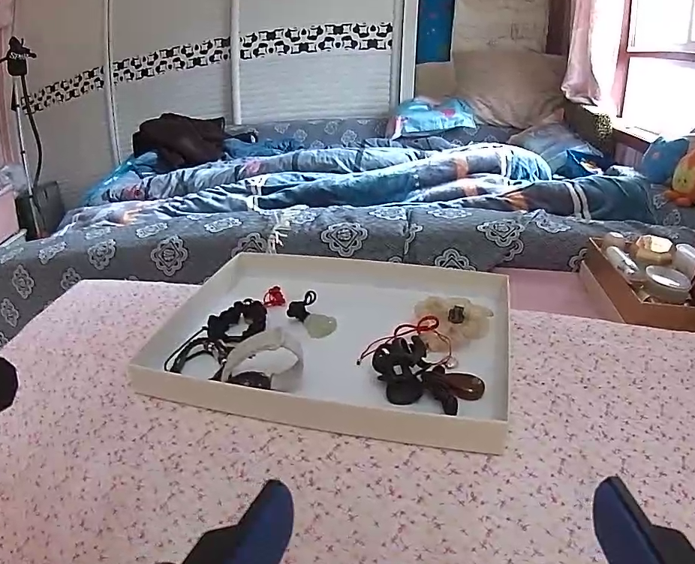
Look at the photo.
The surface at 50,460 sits 12.7 in from the camera.
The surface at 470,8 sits 90.5 in from the camera.
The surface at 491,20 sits 89.9 in from the camera.
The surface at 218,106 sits 104.6 in from the camera.
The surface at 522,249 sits 30.1 in from the camera.
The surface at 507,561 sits 9.0 in from the camera.
